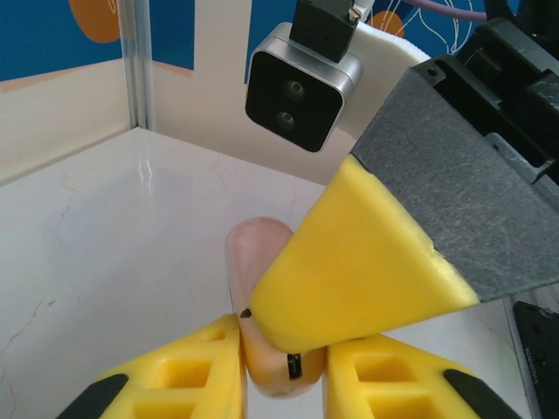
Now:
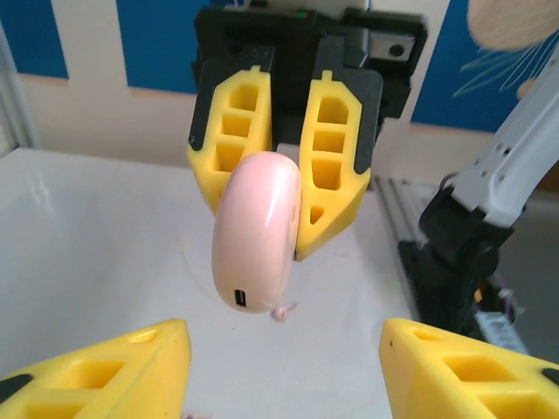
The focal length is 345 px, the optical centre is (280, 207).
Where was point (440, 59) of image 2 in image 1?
out of view
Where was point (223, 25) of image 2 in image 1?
moved
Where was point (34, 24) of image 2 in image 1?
[176, 17]
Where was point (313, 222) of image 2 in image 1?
moved
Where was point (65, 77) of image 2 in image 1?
[191, 68]
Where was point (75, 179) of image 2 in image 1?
[178, 163]
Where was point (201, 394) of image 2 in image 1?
out of view
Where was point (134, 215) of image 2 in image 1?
[225, 208]
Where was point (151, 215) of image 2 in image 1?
[241, 212]
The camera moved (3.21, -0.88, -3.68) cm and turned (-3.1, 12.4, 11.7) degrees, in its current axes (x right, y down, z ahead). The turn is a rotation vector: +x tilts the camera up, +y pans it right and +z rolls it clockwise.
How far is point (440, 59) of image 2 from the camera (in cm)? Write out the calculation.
In image 1: out of view, so can't triangulate
Depth ~ 59.1 cm
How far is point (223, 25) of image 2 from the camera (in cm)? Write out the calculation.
In image 1: it moved, so can't triangulate
Depth ~ 13.6 cm
